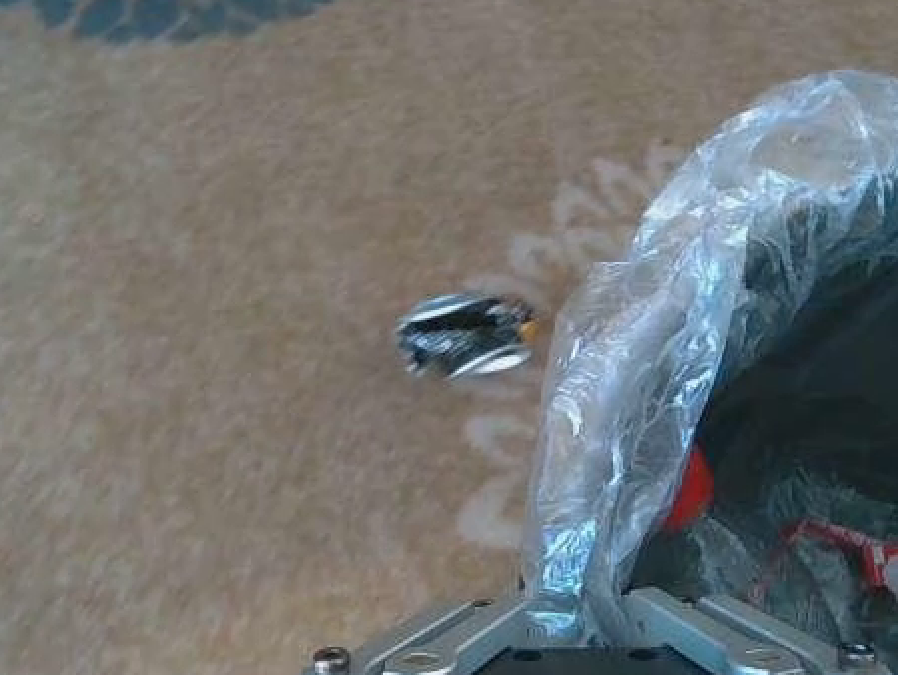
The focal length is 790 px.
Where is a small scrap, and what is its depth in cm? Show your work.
Position in the image: (465, 334)
Edges: (398, 341), (535, 328)
Apparent size = sqrt((535 - 398)**2 + (341 - 328)**2) = 138 px
Actual size ~ 7.9 cm
Distance = focal length * actual size / apparent size = 790 * 7.9 / 138 = 45.2 cm
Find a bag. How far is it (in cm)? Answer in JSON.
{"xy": [683, 308], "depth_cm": 16.7}
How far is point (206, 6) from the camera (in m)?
0.557
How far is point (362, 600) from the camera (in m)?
0.426
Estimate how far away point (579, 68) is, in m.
0.594
